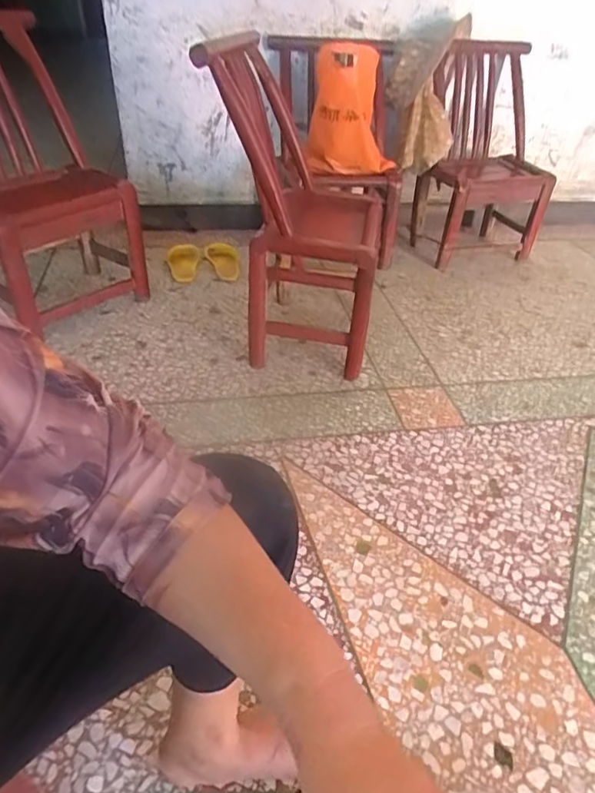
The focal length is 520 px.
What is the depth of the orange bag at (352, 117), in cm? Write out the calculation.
Edge pixels: (347, 42), (351, 174)
Real span ≈ 39.5 cm
Span in pixels = √((351 − 347)² + (174 − 42)²) = 132 px
Distance = focal length × real span ÷ span in pixels = 520 × 39.5 ÷ 132 = 155.6 cm
